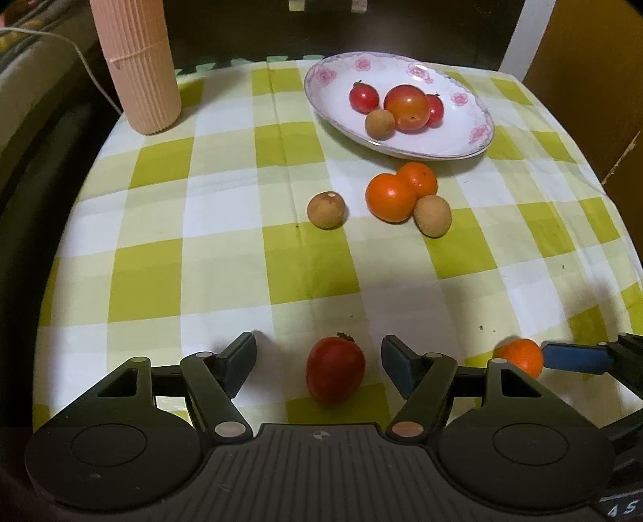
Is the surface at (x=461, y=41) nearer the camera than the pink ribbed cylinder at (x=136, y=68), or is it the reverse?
The pink ribbed cylinder at (x=136, y=68) is closest.

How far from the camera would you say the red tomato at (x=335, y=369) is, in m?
0.136 m from the camera.

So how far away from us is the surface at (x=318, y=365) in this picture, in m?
0.138 m.

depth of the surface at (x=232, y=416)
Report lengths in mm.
Looks like 66 mm.

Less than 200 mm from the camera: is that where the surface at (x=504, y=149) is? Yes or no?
No.

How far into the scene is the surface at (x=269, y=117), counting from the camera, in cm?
The surface at (x=269, y=117) sits about 25.0 cm away.

